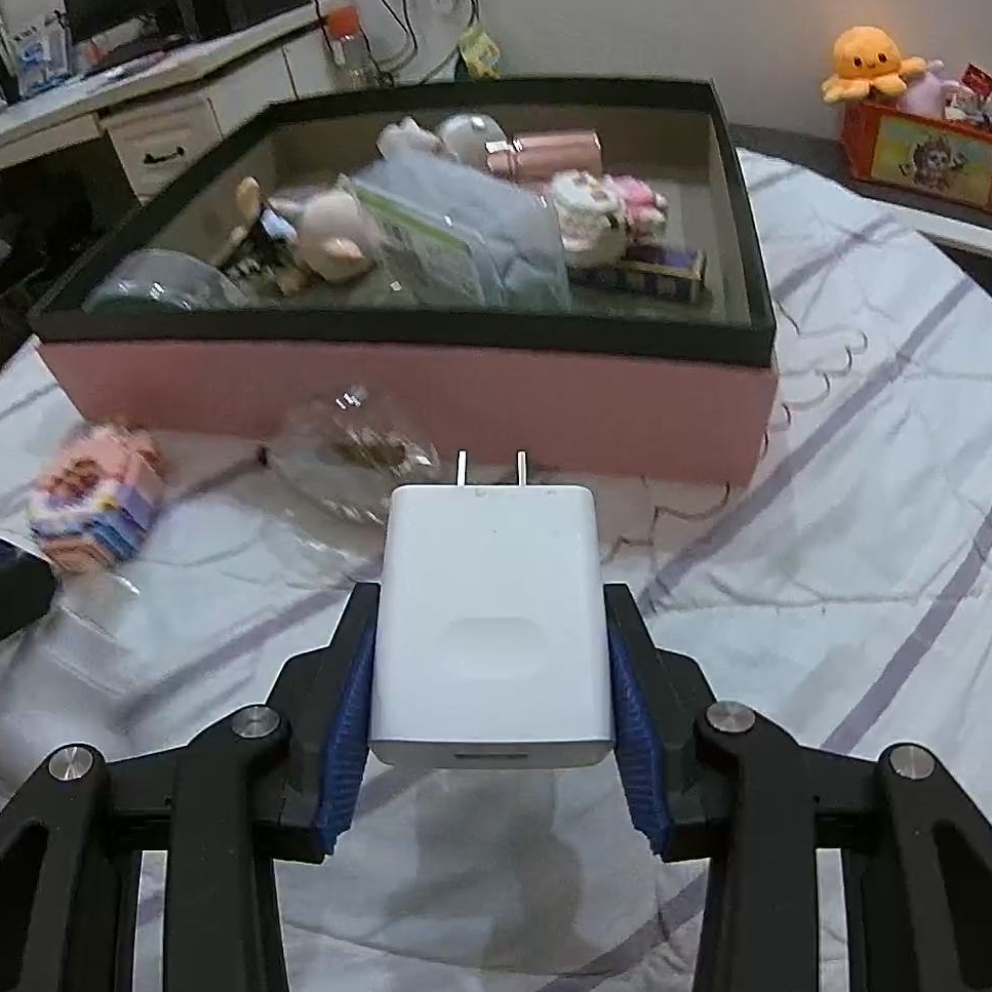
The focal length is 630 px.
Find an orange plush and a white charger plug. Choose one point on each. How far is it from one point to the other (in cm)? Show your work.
Orange plush: at (866, 53), depth ≈ 80.8 cm
White charger plug: at (489, 650), depth ≈ 9.6 cm
Gap across the image ≈ 98.5 cm
Depth gap = 80.8 - 9.6 = 71.2 cm
Total distance = √(gap across the image² + depth gap²) = √(98.5² + 71.2²) = 121.5 cm
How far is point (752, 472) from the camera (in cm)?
18.0
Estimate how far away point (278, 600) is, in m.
0.178
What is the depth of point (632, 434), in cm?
18.0
